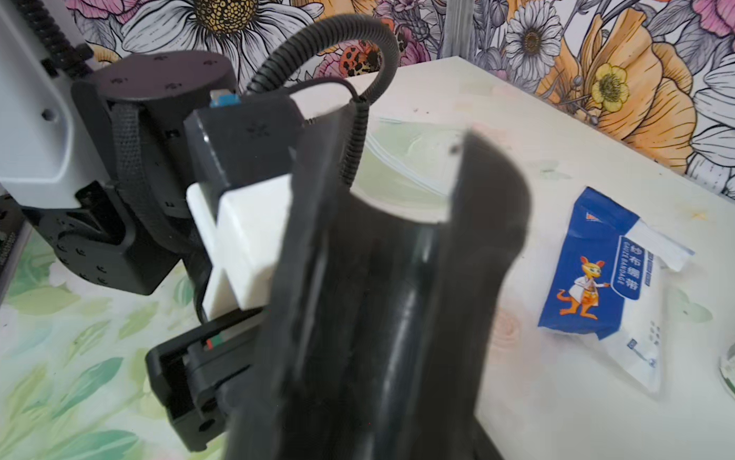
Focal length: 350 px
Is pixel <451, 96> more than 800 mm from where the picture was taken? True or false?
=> False.
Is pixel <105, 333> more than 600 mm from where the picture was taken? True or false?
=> False.
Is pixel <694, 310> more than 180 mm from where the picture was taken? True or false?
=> True.
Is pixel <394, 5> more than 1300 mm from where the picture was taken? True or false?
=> False.
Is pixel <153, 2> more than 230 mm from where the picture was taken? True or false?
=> True.
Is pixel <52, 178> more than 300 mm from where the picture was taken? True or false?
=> False.
